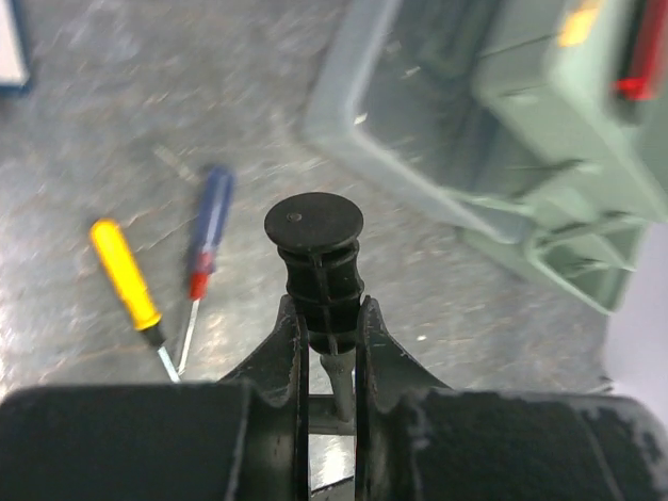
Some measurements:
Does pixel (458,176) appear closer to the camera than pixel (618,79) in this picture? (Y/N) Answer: N
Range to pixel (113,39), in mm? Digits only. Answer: 285
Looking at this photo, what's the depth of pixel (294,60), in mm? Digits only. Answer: 354
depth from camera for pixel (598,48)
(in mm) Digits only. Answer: 253
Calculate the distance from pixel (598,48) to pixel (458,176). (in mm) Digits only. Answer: 227
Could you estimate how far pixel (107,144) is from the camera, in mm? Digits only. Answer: 292
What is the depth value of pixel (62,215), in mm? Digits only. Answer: 284
